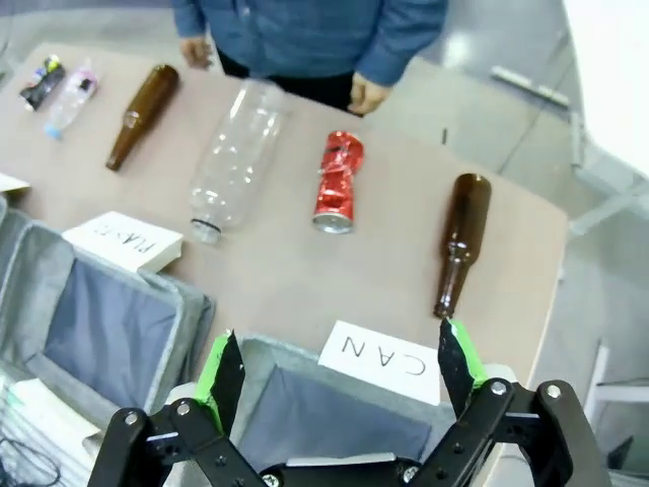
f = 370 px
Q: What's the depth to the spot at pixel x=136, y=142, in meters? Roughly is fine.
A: 0.50 meters
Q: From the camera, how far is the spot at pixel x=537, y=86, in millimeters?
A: 1549 millimeters
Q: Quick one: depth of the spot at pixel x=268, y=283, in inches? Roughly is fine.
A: 19 inches
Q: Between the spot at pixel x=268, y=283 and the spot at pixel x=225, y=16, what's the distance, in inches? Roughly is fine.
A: 19 inches
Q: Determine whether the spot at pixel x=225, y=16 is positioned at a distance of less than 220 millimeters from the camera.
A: No
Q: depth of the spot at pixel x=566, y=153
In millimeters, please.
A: 1492 millimeters
